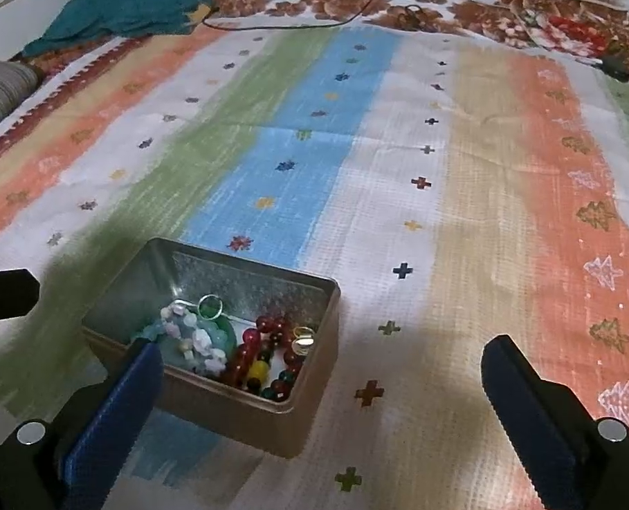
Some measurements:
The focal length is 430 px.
Question: Compute the depth of the spot at (x=611, y=130) in camera coordinates.
Answer: About 480 millimetres

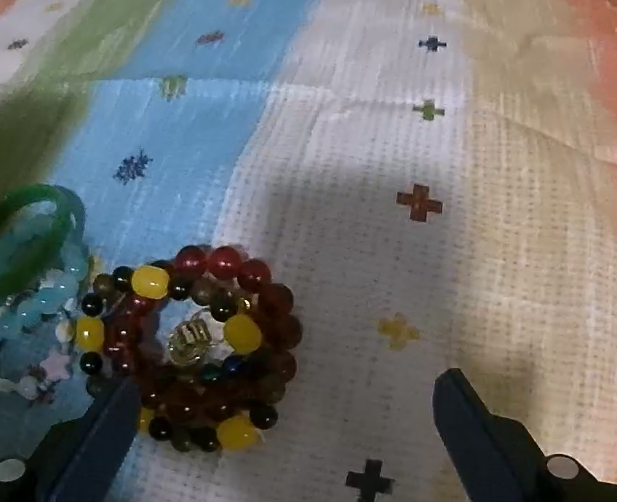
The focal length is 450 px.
Question: Compute the depth of the spot at (x=483, y=473) in camera coordinates.
Answer: About 80 millimetres

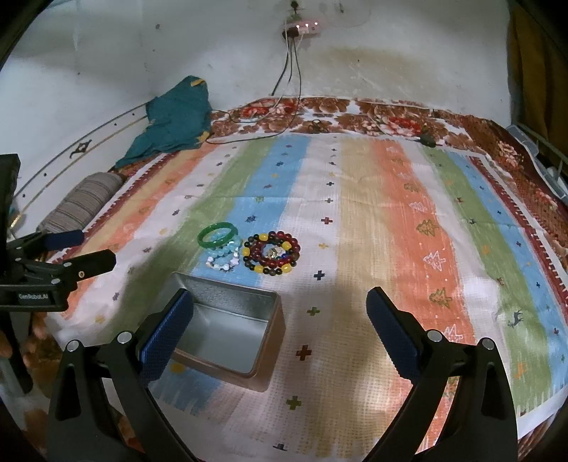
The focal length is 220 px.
Question: Compute the depth of the spot at (x=356, y=111) in camera coordinates.
Answer: About 792 millimetres

